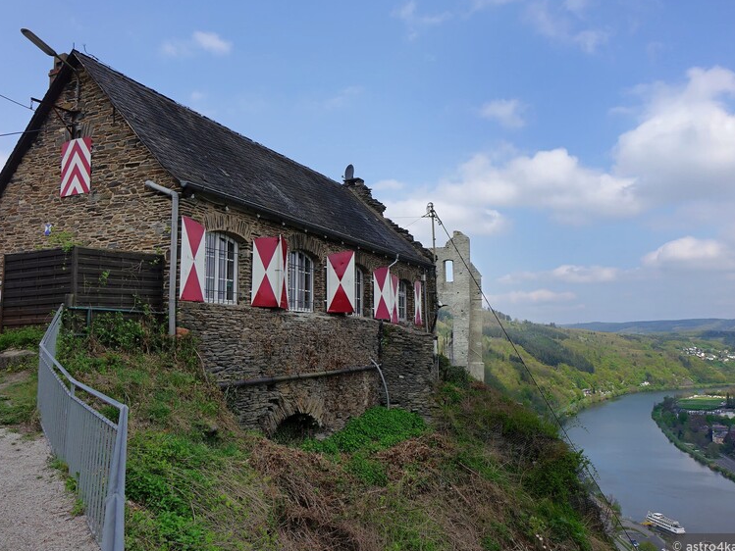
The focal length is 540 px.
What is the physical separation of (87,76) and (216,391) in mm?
6766

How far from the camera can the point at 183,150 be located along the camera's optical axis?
10.9m

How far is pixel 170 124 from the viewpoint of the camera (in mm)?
11724

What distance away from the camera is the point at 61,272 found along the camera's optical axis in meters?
8.95

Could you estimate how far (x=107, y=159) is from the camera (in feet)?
33.6

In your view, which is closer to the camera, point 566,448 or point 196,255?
point 196,255

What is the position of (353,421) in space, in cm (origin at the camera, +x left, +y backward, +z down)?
(32, -1307, 352)

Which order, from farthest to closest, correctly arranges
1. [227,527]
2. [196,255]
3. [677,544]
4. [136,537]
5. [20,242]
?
1. [677,544]
2. [20,242]
3. [196,255]
4. [227,527]
5. [136,537]

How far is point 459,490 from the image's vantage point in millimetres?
10200

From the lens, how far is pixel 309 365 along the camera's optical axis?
1195 centimetres

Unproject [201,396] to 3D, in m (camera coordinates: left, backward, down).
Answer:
(2.50, -8.25, 1.83)

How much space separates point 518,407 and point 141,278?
1206 centimetres

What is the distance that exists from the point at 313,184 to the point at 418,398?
7.13m

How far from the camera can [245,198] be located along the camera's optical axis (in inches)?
423

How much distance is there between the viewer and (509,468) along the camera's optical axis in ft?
43.2

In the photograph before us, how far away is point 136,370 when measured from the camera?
790 centimetres

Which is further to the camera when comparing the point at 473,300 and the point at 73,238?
the point at 473,300

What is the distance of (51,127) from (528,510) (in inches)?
497

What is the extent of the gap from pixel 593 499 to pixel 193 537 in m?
12.7

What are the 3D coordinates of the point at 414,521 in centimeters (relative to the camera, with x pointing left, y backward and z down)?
(-75, -853, 388)

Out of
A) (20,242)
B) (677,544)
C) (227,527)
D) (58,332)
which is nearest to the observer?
(227,527)

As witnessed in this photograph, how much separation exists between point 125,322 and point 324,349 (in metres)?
4.85

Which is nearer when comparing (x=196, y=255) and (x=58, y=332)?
(x=58, y=332)
